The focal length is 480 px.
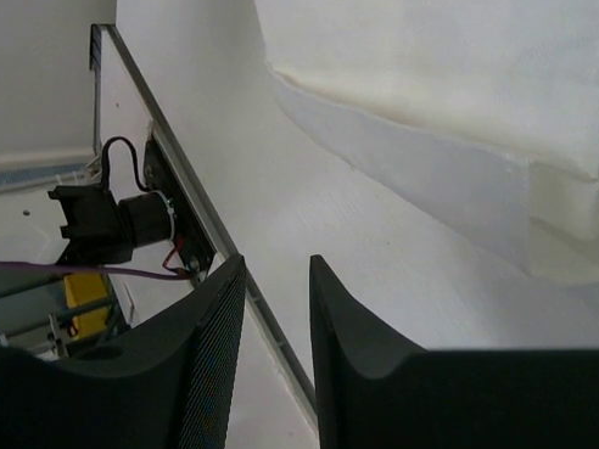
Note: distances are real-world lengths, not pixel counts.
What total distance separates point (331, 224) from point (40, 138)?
691mm

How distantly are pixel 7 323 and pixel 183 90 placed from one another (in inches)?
111.55

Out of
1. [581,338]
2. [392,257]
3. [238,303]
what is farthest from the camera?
[392,257]

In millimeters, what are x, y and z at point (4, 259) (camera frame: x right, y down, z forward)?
(-291, 35, 465)

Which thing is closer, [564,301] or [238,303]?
[238,303]

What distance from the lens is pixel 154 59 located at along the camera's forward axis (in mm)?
548

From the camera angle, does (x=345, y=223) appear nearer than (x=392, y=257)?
No

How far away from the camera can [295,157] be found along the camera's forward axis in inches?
14.10

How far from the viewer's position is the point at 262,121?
0.385 m

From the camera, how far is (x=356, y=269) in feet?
1.088

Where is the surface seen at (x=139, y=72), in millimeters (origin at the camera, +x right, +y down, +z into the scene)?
(-211, -201, 619)

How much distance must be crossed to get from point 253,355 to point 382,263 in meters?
0.252

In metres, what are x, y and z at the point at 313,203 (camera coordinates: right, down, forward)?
(0.010, -0.015, 0.354)

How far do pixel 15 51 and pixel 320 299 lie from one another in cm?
74.8

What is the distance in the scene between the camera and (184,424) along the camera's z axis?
7.3 centimetres

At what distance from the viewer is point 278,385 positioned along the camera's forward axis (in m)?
0.473

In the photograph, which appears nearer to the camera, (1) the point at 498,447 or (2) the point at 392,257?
(1) the point at 498,447

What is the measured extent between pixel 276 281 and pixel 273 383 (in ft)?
0.391

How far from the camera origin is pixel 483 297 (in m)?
0.248

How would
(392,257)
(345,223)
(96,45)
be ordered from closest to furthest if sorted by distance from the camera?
(392,257) → (345,223) → (96,45)

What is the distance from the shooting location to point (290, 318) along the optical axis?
43.2cm

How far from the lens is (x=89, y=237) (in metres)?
0.504

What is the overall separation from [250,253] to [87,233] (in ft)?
0.594
